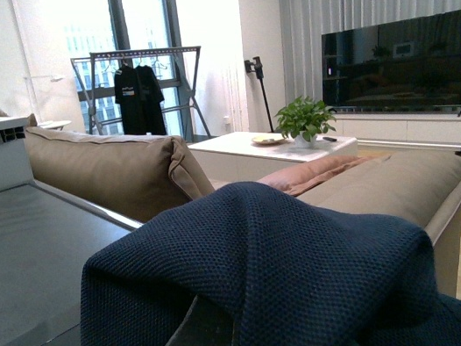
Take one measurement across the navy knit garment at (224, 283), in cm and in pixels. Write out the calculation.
True span: about 8.5 cm
Opposite edges: (81, 283), (436, 283)
Span in pixels = 436 - 81 = 355 px
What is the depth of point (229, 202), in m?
0.085
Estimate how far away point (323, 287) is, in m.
0.065
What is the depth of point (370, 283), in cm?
6.5
